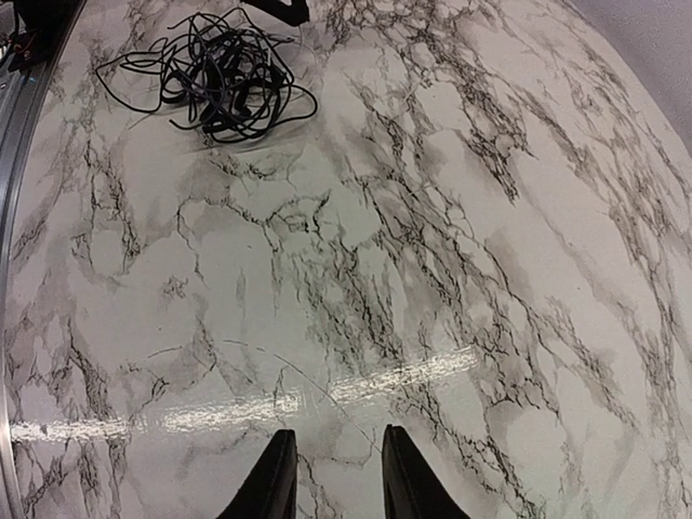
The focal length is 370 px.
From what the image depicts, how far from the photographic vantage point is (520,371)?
20.4cm

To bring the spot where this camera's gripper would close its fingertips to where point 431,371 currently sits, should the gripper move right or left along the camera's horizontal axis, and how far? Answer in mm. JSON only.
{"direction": "right", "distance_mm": 53}

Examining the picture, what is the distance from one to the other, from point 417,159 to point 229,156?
13.3 cm

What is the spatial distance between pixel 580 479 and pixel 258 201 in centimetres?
28.3

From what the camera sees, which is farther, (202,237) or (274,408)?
(202,237)

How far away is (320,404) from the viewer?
0.192 m

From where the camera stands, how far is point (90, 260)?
214mm

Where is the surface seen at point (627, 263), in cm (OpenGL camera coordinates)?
(23.5, -0.6, -23.8)

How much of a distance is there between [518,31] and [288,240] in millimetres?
364

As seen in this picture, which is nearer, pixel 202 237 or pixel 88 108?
pixel 202 237

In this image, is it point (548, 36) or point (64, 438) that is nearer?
point (64, 438)

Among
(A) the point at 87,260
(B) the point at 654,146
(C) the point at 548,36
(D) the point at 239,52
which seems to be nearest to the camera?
(A) the point at 87,260

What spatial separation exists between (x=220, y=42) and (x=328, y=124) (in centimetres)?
12.0

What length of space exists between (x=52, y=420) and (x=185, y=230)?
0.511ft

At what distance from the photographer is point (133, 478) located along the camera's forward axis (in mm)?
166

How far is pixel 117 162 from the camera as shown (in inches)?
9.58

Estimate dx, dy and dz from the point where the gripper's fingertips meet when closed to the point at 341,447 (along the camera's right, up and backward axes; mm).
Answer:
(1, -51, -90)

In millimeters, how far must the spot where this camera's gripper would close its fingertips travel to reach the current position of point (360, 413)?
104

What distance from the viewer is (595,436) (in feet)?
0.615

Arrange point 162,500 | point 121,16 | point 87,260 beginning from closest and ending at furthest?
point 162,500
point 87,260
point 121,16

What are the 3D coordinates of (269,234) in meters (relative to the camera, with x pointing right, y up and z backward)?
(-0.042, 0.014, -0.228)

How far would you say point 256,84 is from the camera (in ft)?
0.868

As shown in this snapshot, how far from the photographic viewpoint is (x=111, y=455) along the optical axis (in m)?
0.170

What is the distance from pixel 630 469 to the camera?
0.177 meters

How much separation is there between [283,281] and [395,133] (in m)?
0.137

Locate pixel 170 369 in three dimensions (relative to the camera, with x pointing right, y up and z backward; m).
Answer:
(-0.096, -0.065, -0.193)

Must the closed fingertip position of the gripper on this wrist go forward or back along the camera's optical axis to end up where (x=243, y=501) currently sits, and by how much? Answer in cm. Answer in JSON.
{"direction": "back", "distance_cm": 3.3}
